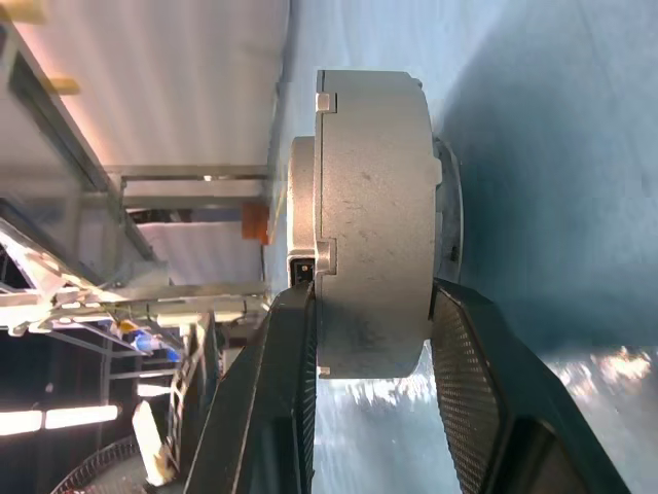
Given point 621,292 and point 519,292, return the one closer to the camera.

point 621,292

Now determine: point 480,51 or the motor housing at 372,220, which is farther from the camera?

point 480,51

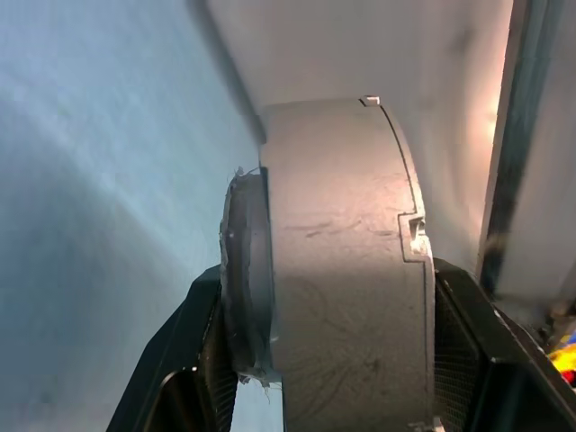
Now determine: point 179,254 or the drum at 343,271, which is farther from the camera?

point 179,254

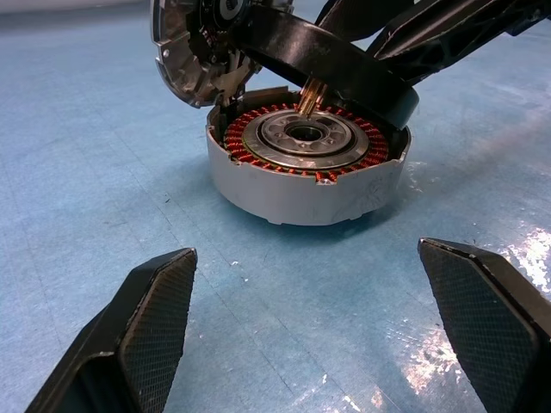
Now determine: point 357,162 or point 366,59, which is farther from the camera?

point 357,162

